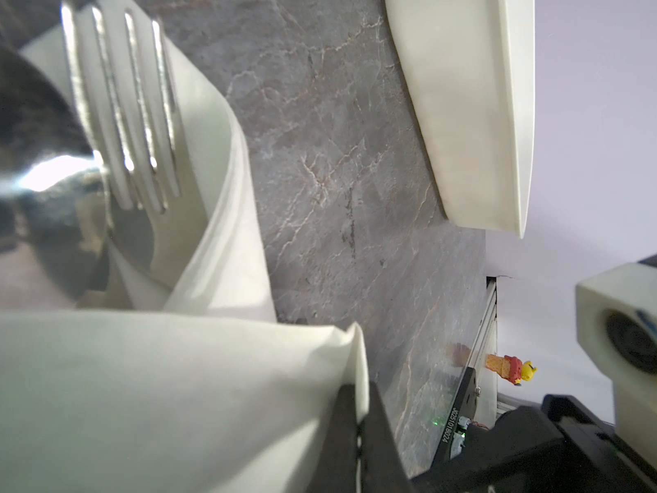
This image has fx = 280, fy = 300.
For this image, determine the depth of pixel (258, 29). Roughly is fine. Don't use digits.
One hundred millimetres
what's the real distance pixel (310, 223) to pixel (410, 93)
Roughly is fine. Don't use digits.
One hundred twenty-five millimetres
Length of the straight line joining pixel (364, 147) and pixel (258, 29)? Roughly is fine. Don't use digits.
Seventy-two millimetres
how far apart pixel (282, 118) and pixel (515, 153)
Roughly is fine. Don't use digits.
One hundred forty-nine millimetres
Please tell me the depth of pixel (410, 93) as seen from the camera. Roughly is fine. Don't use digits.
One hundred eighty-five millimetres
